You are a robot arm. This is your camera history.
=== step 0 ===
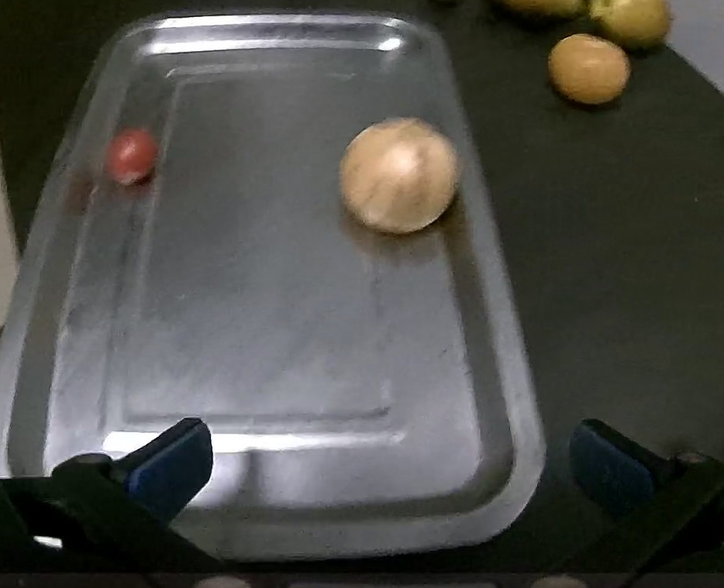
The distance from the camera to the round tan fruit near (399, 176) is 0.23 meters.
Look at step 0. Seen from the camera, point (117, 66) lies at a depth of 0.30 meters.
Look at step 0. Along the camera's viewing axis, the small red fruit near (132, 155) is 0.25 meters out.
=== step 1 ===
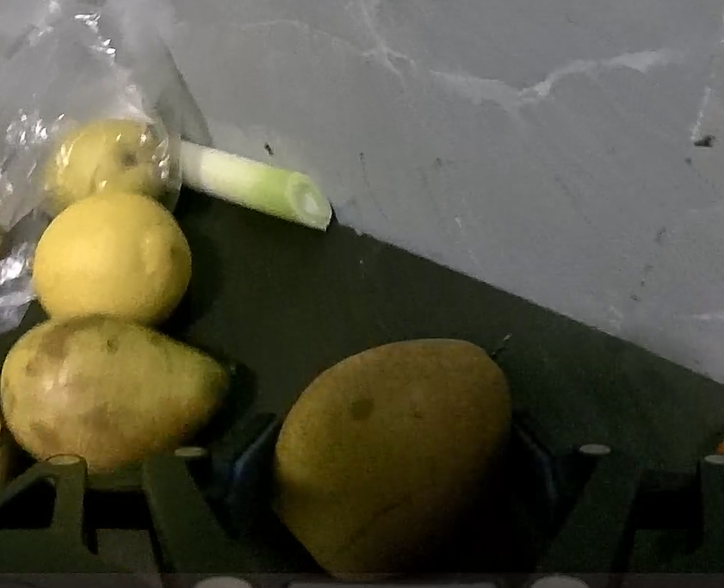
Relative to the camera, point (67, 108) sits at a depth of 0.20 meters.
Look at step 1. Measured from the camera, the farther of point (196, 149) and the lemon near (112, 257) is point (196, 149).
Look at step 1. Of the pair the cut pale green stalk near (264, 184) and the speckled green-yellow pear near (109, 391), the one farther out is the cut pale green stalk.
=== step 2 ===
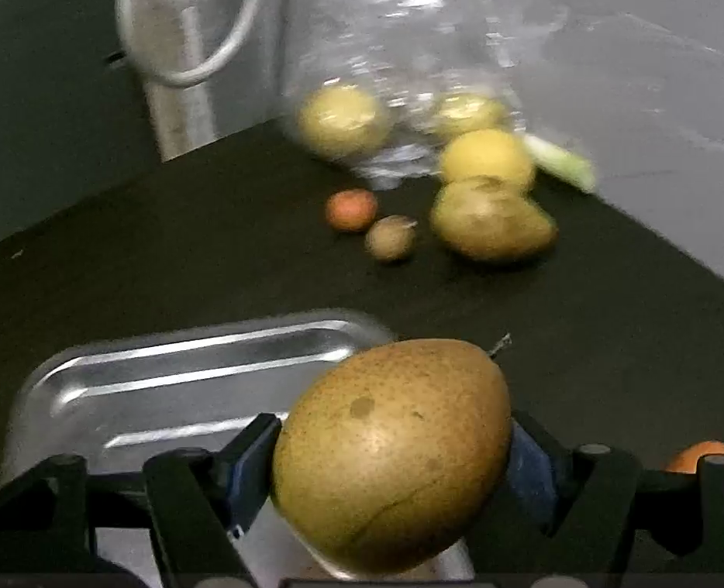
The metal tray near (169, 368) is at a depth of 0.29 meters.
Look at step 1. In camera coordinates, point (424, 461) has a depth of 0.12 meters.
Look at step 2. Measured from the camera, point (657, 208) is 0.36 meters away.
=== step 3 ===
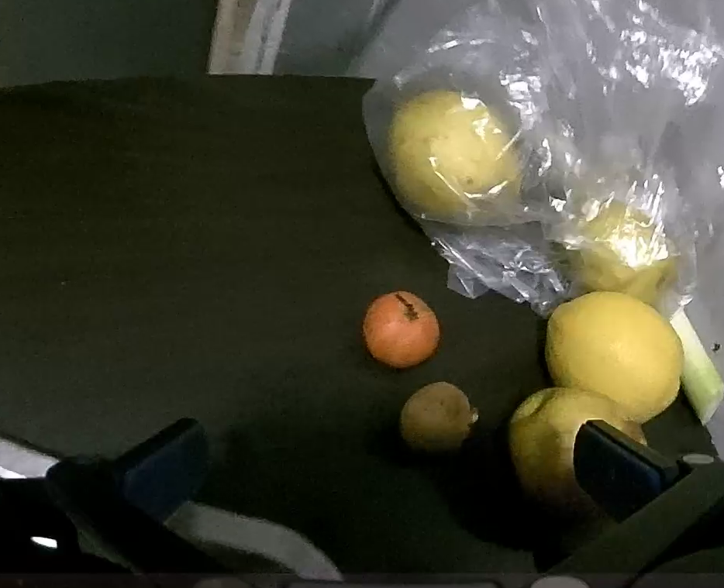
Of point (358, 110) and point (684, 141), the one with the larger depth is point (358, 110).
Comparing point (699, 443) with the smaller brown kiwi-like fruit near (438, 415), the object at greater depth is point (699, 443).
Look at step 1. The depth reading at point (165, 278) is 0.17 meters.
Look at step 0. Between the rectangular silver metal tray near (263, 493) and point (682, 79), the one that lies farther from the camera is point (682, 79).
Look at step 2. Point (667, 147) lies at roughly 0.33 meters from the camera.
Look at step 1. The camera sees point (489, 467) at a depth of 0.13 meters.
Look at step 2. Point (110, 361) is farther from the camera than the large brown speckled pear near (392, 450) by 0.16 meters.
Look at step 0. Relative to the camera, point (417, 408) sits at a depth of 0.22 meters.
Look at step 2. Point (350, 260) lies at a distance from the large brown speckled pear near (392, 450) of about 0.24 meters.
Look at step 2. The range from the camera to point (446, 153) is 0.37 meters.
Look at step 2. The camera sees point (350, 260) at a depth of 0.36 meters.
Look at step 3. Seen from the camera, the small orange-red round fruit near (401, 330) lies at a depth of 0.22 meters.
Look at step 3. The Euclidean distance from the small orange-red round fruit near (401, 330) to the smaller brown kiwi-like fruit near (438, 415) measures 0.04 meters.
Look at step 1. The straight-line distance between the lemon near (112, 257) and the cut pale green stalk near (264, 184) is 0.07 meters.
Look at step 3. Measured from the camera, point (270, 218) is 0.25 meters away.
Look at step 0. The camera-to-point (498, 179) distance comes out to 0.29 meters.
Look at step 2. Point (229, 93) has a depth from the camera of 0.72 meters.
